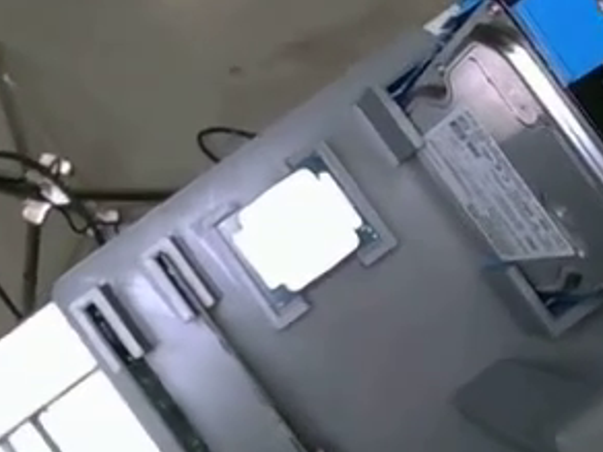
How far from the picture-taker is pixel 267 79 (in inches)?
48.81

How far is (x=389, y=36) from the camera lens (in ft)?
4.115

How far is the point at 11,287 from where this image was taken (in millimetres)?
1185

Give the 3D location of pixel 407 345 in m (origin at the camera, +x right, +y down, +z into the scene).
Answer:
(0.047, 0.053, 0.361)

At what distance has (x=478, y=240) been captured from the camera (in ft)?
1.176

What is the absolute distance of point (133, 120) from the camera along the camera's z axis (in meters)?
1.223

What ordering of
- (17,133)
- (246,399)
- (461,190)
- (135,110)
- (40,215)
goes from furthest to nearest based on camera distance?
(135,110) → (17,133) → (40,215) → (246,399) → (461,190)

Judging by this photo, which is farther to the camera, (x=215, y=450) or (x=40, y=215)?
(x=40, y=215)

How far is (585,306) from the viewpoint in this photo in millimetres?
330

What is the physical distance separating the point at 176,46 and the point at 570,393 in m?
1.070

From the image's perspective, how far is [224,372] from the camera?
35.5 cm

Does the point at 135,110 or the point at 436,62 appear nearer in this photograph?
the point at 436,62

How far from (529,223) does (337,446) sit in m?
0.135

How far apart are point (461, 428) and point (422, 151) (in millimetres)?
123

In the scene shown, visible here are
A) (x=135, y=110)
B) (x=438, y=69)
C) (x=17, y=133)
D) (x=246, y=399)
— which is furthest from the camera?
(x=135, y=110)

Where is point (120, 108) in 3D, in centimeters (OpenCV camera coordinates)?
(-27.4, -17.8, 122.4)

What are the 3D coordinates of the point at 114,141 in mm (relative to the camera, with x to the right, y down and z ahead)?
(-283, -127, 1218)

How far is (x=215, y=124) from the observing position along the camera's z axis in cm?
122.7

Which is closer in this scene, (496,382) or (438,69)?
(438,69)

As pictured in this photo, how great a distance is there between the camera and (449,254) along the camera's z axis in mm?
365

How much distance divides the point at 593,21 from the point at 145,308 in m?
0.219

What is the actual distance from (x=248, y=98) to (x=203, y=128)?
83 millimetres

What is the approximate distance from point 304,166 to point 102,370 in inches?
5.04
